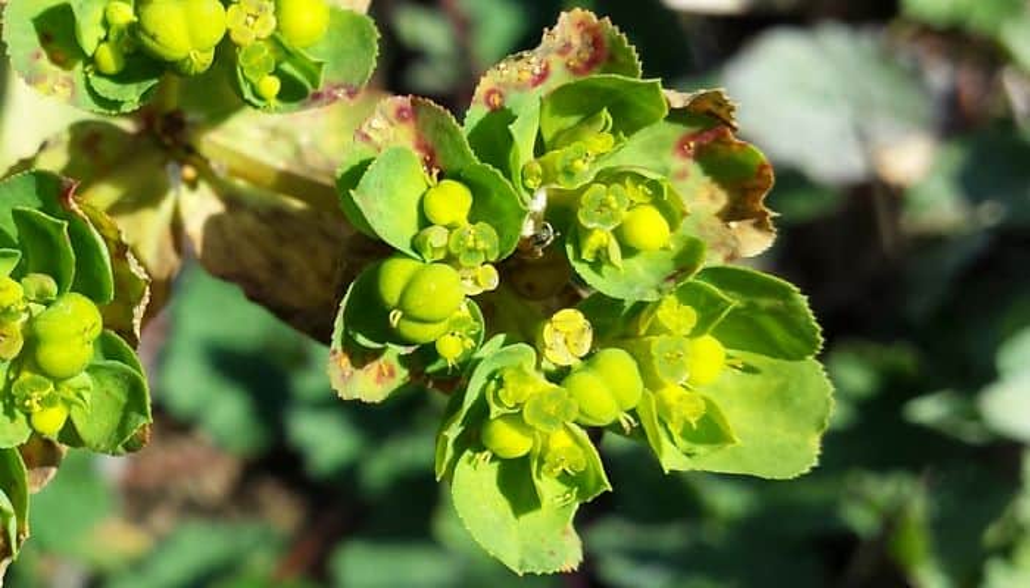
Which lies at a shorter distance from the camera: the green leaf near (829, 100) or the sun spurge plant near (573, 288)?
the sun spurge plant
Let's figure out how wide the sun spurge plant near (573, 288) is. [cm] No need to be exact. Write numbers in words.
two centimetres
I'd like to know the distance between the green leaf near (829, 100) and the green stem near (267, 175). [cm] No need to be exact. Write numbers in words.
six centimetres
